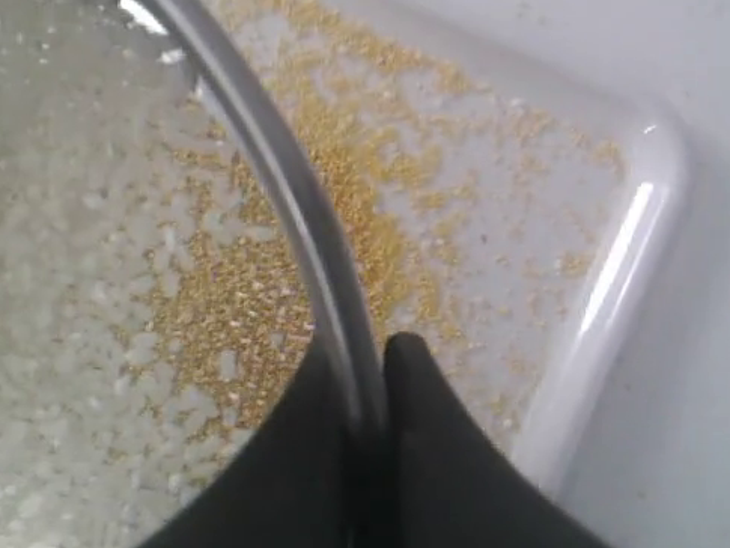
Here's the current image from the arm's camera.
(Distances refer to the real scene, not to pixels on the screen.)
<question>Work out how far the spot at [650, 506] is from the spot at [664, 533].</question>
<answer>Between the spot at [650, 506] and the spot at [664, 533], the distance is 10 mm.</answer>
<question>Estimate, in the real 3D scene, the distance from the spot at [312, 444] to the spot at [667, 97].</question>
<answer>As the crow flies, the spot at [312, 444] to the spot at [667, 97] is 204 mm.</answer>
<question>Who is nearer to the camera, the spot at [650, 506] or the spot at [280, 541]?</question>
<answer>The nearer to the camera, of the spot at [650, 506] and the spot at [280, 541], is the spot at [280, 541].</answer>
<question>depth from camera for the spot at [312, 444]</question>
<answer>Along the camera's viewing axis, the spot at [312, 444] is 92 mm out.</answer>
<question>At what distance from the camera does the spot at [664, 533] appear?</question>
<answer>The spot at [664, 533] is at a depth of 254 mm.</answer>
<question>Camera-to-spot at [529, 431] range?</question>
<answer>The depth of the spot at [529, 431] is 251 mm.</answer>
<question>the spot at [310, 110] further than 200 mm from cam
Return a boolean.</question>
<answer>True</answer>
